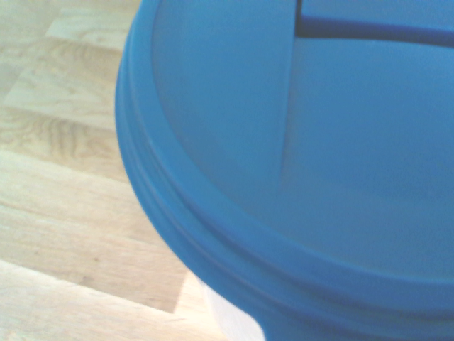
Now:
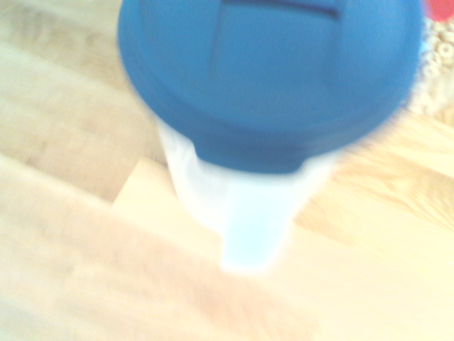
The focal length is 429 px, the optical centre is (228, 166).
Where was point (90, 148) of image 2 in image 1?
[142, 256]
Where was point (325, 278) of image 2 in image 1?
out of view
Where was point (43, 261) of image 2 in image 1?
out of view
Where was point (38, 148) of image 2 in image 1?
[91, 265]
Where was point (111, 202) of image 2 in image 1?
[172, 312]
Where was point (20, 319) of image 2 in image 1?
out of view
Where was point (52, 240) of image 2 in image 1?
out of view
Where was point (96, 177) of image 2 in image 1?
[152, 287]
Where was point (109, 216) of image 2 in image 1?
[172, 328]
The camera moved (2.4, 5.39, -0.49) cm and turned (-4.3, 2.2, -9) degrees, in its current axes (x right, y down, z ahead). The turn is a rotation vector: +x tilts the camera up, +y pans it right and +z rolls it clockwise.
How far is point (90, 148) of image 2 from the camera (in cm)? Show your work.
In image 1: (142, 256)
Lens distortion: small
With the camera's turn undone = (142, 256) rotated by (4.3, -2.2, 9) degrees = (115, 208)
Shift in y = 208 - 148 = 60 px
Pixels from centre = 208 - 166 = 42 px
Depth = (focal length * move down - pixels from centre * move ahead) / shift = (429 * 5.39 - 42 * (-0.49)) / 60 = (2312.31 - (-20.58)) / 60 = 2332.89 / 60 = 38.9 cm
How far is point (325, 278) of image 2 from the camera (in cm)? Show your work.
In image 1: out of view, so can't triangulate
Depth by eye ~ 35.6 cm
